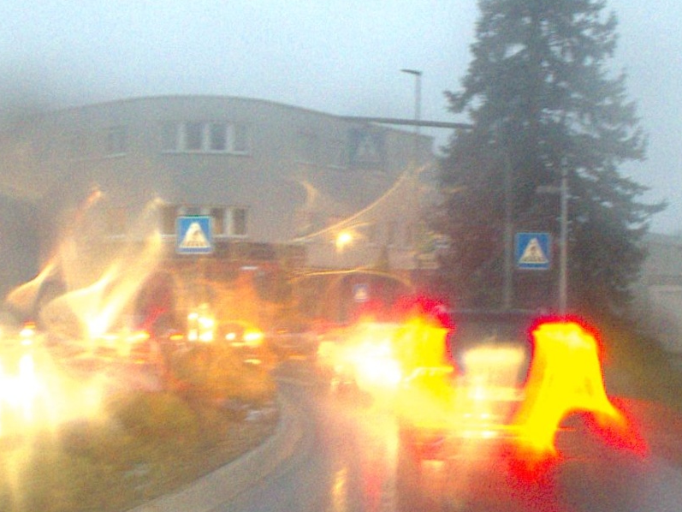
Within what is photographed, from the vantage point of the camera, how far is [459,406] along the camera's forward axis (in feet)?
40.9

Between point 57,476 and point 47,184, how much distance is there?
5919 centimetres

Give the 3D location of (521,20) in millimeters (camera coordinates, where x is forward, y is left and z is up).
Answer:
(42609, -5496, 6814)

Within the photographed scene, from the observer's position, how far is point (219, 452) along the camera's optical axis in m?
14.0

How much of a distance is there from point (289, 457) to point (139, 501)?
4913mm

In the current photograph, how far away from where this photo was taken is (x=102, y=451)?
1032 centimetres

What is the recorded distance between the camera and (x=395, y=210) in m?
72.3

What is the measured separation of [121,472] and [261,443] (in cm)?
513

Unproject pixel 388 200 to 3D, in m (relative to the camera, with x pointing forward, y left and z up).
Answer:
(72.10, -2.45, 2.72)

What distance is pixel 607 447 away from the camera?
12.3 metres

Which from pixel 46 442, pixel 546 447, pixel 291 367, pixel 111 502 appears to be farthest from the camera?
pixel 291 367

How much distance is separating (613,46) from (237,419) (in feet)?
93.1

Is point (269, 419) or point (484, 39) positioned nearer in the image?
point (269, 419)

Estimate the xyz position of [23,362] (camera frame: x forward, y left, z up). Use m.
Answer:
(47.79, 11.09, -3.54)

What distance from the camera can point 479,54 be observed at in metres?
42.8

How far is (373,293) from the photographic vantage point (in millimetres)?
63005

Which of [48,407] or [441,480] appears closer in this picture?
[48,407]

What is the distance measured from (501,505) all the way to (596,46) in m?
32.3

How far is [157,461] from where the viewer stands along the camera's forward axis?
10743 mm

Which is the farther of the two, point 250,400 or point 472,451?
point 250,400

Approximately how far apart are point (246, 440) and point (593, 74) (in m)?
28.8

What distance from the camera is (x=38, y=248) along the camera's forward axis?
67.4 metres

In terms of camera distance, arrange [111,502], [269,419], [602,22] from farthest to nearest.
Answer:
1. [602,22]
2. [269,419]
3. [111,502]
